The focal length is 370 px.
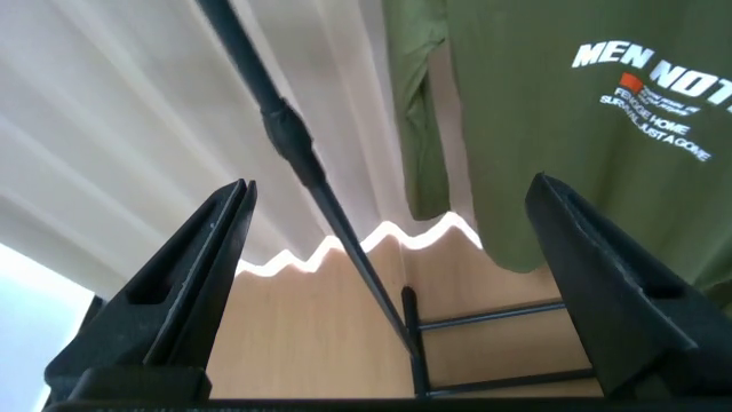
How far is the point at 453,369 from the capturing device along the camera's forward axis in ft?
2.863

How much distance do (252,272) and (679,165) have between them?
1.069 metres

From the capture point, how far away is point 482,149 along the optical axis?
417mm

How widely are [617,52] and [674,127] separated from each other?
0.242 ft

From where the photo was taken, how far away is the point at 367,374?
0.889 m

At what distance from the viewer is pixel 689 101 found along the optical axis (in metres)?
0.259

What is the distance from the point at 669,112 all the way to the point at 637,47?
0.187 feet

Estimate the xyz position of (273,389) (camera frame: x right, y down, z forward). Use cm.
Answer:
(-21.7, 46.6, 93.3)

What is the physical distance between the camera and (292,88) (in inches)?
25.28

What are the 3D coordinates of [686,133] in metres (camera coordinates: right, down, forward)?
(0.245, -0.053, 0.275)

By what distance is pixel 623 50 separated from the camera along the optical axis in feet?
0.888

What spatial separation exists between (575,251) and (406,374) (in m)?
0.844

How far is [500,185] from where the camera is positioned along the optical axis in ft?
1.476

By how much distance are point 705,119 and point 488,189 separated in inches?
8.84

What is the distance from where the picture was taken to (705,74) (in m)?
0.241

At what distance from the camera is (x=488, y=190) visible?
46.5 centimetres

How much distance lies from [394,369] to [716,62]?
0.819m

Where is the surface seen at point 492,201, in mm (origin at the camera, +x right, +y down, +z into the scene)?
(170, -3, 478)
